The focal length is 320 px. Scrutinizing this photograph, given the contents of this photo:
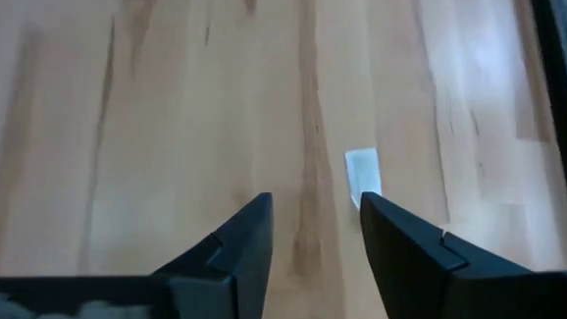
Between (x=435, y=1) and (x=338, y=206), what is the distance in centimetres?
20.3

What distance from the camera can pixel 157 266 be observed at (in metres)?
0.17

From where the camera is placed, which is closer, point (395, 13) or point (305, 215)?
point (305, 215)

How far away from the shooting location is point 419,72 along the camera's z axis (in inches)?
9.81

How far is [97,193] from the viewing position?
0.17 meters

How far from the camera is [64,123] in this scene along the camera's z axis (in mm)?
177

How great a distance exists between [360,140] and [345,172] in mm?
26

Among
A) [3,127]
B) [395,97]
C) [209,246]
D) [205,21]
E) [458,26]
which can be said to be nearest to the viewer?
[209,246]

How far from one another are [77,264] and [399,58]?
25.0cm

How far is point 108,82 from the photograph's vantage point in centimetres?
18.7

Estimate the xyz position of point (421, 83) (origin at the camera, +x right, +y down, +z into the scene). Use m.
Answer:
(0.109, -0.059, 0.247)

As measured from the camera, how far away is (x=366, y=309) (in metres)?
0.20

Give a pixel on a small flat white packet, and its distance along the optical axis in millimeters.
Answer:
(363, 177), 216 millimeters

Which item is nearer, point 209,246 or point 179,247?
point 209,246

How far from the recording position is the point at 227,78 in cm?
20.7

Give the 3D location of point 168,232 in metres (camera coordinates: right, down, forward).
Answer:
(-0.064, 0.040, 0.179)

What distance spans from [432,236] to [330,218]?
0.438ft

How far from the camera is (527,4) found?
0.30 metres
